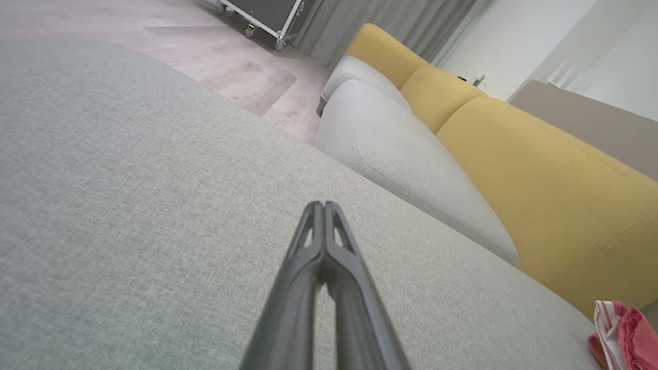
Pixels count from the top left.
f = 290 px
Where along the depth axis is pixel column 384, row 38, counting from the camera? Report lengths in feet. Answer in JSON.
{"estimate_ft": 8}

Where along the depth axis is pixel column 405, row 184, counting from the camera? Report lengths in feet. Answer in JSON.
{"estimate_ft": 2}

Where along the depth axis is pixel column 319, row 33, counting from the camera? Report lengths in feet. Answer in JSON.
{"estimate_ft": 11}

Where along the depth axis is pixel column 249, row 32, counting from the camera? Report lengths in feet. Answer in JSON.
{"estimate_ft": 8}

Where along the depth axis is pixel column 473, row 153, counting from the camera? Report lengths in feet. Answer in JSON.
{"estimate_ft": 4}

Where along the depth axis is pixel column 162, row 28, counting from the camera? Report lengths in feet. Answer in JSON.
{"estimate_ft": 5}

